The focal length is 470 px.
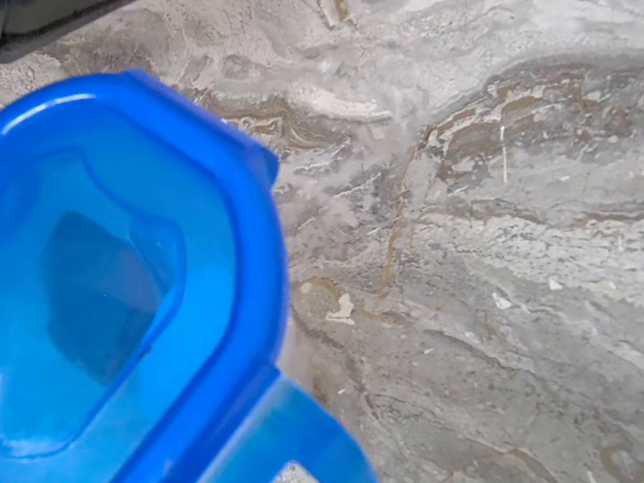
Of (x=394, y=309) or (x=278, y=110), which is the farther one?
(x=278, y=110)

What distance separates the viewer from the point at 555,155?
0.790 ft

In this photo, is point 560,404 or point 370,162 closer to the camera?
point 560,404

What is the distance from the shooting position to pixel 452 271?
0.224m

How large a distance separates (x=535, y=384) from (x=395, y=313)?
5.5cm

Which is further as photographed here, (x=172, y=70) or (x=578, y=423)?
(x=172, y=70)

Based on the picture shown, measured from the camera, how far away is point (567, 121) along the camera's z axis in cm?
24.6

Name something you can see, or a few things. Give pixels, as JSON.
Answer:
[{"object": "lid", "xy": [68, 313]}]

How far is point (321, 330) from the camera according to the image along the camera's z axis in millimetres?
218

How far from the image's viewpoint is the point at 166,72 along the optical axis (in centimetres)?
28.8

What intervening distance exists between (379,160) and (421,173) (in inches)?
0.79

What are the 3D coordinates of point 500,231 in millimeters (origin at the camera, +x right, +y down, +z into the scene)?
(71, -2, 230)

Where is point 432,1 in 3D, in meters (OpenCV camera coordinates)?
(0.051, -0.114, 0.281)

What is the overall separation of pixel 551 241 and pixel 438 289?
4.6cm

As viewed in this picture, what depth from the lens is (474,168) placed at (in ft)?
0.795

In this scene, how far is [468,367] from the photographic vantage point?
0.683ft

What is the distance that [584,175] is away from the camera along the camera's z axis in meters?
0.236

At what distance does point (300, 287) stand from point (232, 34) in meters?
0.158
